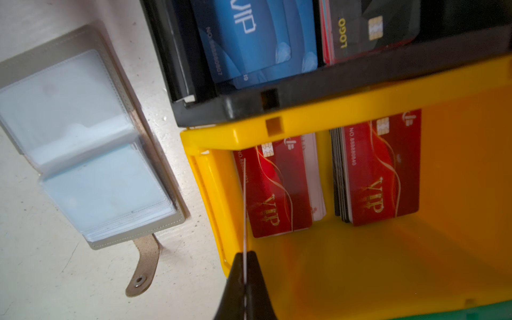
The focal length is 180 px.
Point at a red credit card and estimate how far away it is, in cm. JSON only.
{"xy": [381, 155], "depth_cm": 13.4}
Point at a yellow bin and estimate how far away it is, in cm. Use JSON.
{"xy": [429, 261], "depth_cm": 11.5}
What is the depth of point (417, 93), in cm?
6.7
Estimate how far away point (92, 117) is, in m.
0.141
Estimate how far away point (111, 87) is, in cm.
13.9
